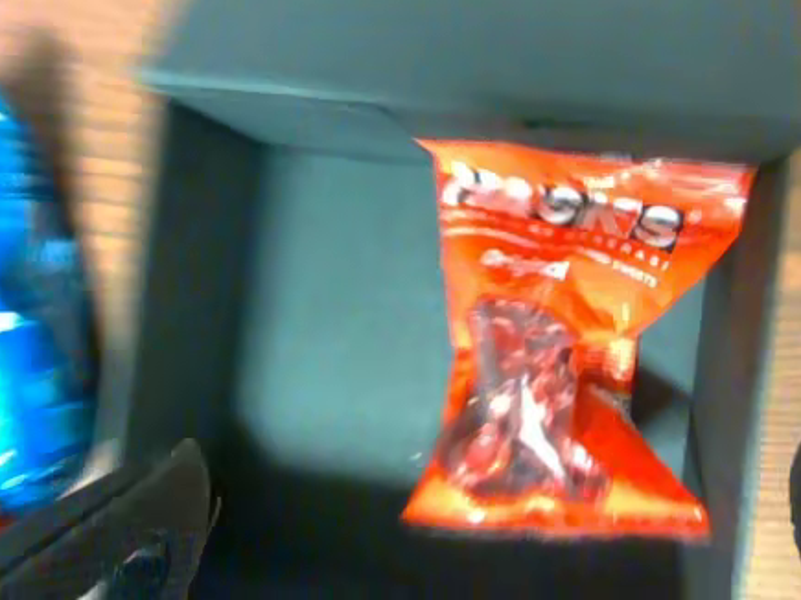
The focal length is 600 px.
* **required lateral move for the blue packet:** Left.
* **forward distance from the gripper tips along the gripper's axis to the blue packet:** 13.7 centimeters.
